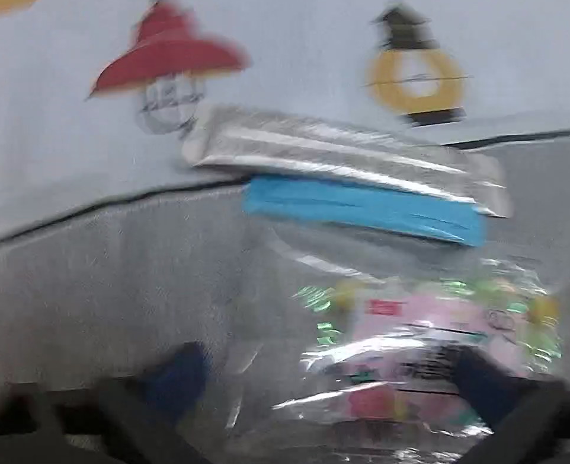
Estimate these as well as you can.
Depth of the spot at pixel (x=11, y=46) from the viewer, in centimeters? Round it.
approximately 19 centimeters

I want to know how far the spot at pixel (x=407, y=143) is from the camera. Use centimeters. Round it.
approximately 21 centimeters

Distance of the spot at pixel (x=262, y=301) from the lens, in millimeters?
approximately 166 millimeters

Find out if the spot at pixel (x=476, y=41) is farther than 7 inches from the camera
yes

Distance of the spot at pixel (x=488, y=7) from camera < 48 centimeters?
yes

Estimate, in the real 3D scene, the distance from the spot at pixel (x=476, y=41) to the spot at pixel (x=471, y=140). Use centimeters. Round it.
approximately 7 centimeters

